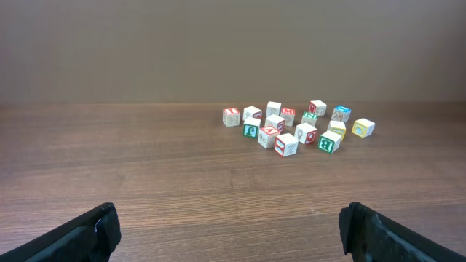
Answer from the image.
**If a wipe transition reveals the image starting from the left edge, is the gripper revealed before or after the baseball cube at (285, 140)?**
before

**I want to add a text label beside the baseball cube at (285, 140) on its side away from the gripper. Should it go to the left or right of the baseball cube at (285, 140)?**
right

